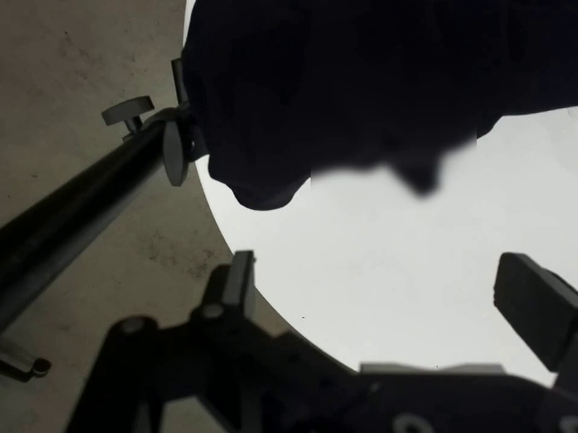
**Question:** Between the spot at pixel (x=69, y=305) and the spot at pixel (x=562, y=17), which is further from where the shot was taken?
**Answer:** spot at pixel (x=69, y=305)

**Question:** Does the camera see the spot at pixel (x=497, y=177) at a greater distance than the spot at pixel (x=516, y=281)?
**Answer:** Yes

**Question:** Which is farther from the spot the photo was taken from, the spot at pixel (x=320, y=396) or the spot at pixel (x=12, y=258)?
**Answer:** spot at pixel (x=12, y=258)

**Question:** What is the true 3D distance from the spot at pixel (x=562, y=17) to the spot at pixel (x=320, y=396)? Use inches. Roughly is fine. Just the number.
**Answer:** 8

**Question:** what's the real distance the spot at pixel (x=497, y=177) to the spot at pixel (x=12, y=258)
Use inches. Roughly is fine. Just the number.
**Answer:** 17

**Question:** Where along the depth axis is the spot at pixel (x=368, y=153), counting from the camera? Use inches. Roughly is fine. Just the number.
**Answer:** 9

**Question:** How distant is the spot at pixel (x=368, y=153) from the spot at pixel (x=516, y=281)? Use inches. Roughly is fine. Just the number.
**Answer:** 4

